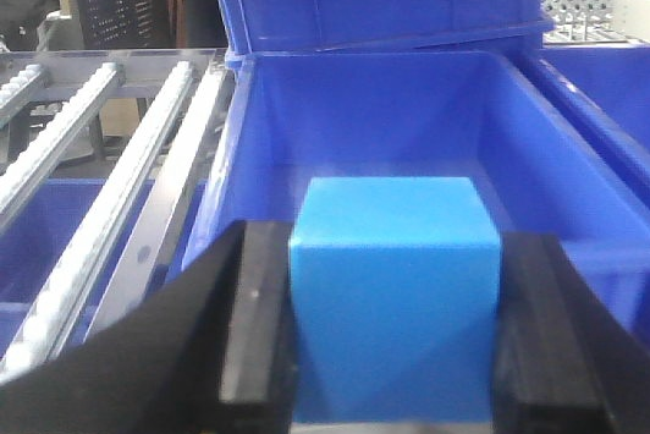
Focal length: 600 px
1. how wide the blue block at (x=395, y=257) is?
about 3.4 cm
